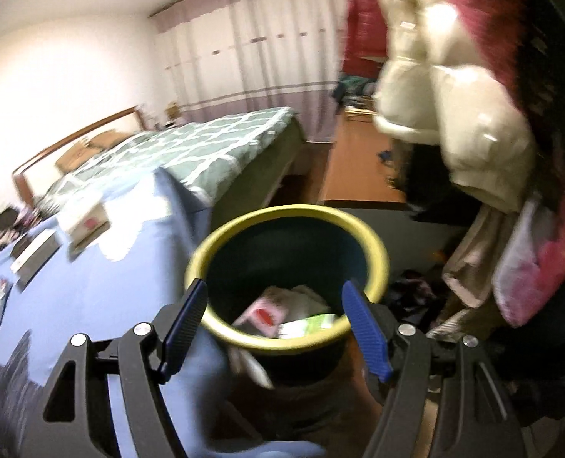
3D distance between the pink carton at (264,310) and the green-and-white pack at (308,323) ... 7 cm
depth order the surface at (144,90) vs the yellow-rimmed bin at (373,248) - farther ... The surface at (144,90)
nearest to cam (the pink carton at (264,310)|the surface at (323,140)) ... The pink carton at (264,310)
